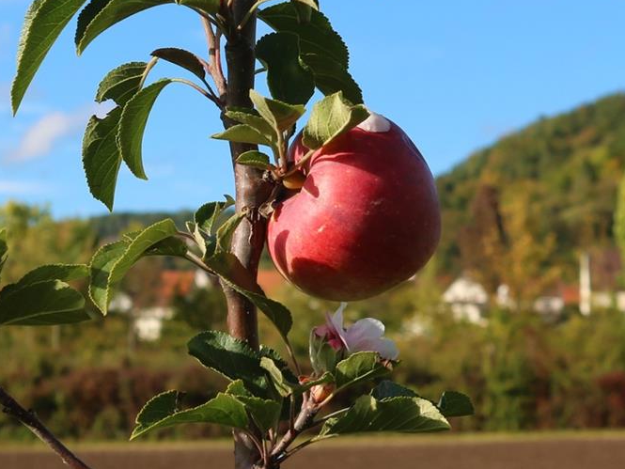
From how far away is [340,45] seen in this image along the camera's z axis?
3.81 ft

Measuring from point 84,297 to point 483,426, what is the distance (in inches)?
867

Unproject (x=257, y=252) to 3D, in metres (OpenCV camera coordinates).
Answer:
(-0.05, 0.02, 1.08)

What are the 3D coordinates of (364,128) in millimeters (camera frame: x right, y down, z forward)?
(48, -99, 1054)

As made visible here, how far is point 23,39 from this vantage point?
3.61ft

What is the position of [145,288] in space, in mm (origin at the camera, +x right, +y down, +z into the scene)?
(-4270, 1369, 29009)

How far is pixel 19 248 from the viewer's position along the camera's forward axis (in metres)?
27.7

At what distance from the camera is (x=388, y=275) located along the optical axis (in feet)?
3.51

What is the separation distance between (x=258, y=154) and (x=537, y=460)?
17491mm

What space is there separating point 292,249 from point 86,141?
0.97ft

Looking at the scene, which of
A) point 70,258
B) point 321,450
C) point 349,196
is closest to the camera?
point 349,196

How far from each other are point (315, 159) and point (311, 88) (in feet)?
0.59

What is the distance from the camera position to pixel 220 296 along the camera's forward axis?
1030 inches

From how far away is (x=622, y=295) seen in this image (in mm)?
52199

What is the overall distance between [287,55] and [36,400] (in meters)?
21.1

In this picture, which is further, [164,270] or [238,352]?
[164,270]

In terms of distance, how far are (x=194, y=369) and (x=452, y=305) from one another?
9.74m

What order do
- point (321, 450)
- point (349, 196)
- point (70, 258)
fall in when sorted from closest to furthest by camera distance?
point (349, 196)
point (321, 450)
point (70, 258)

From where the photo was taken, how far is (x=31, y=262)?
84.0ft

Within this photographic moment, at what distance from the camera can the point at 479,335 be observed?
2814 cm

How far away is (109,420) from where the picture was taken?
21.6 metres

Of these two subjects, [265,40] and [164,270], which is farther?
[164,270]
